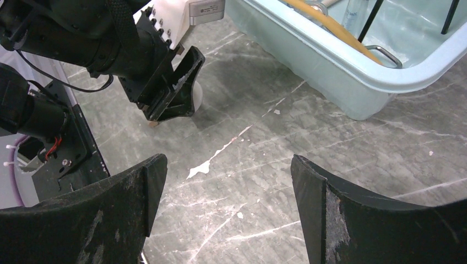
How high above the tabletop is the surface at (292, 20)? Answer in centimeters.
14.5 centimetres

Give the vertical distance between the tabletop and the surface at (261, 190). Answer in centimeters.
0.0 centimetres

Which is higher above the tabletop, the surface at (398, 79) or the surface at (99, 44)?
the surface at (99, 44)

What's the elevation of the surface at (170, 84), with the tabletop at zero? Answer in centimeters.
9.4 centimetres

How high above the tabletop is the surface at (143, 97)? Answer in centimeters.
9.7 centimetres

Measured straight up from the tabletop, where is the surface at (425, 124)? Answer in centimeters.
0.0 centimetres

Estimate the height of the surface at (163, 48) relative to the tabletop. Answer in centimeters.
12.7 centimetres

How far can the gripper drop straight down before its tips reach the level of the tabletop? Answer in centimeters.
16.1 centimetres

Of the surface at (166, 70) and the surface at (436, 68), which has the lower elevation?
the surface at (166, 70)

